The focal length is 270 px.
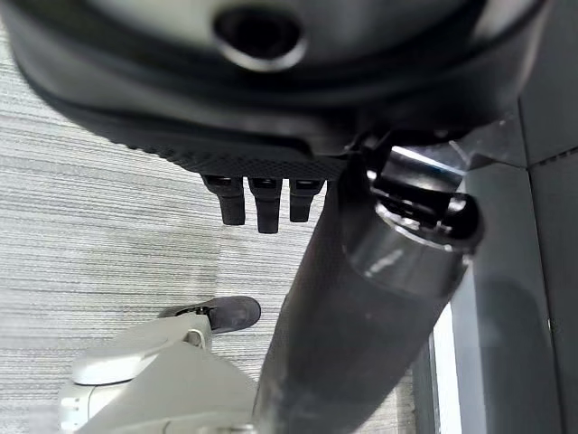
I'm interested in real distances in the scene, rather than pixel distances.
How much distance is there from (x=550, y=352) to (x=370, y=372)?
2.590ft

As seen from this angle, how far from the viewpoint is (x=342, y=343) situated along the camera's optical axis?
7.4cm

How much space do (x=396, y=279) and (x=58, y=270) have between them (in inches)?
24.60

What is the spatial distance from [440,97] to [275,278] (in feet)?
1.909

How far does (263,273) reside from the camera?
1.978 feet

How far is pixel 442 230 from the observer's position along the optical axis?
6.3 cm

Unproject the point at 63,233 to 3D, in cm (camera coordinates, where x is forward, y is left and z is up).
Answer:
(49.6, 43.4, -1.1)

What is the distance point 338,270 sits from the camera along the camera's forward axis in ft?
0.227

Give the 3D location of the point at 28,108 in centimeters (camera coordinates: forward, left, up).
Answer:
(50.8, 51.8, 22.4)

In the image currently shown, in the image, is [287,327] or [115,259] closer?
[287,327]

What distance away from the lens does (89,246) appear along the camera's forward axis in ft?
1.659

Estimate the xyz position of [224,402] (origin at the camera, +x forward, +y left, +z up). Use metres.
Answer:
(0.136, 0.039, -0.087)

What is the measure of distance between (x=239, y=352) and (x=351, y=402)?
53.8cm

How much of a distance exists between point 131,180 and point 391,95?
0.613 metres

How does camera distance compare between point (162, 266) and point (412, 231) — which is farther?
point (162, 266)

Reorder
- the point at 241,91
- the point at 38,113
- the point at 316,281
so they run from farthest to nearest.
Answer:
the point at 38,113 → the point at 316,281 → the point at 241,91

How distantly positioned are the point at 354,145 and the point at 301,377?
0.232 feet

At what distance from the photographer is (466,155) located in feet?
0.200

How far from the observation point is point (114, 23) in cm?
4.1

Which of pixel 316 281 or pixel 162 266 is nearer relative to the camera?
pixel 316 281

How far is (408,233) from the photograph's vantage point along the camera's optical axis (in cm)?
6.0

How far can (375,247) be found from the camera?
0.064 metres

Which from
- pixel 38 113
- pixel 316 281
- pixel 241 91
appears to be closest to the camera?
pixel 241 91
